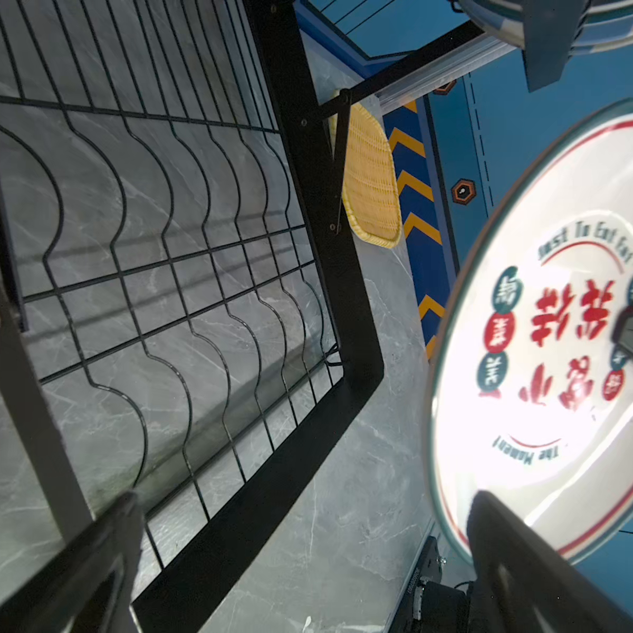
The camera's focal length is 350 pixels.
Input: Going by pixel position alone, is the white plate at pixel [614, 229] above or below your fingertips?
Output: Above
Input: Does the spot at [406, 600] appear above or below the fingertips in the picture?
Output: Below
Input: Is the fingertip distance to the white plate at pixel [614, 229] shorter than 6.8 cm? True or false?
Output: False
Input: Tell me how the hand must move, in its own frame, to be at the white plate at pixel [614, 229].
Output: 13.3 cm right; 4.8 cm up; 9.0 cm forward
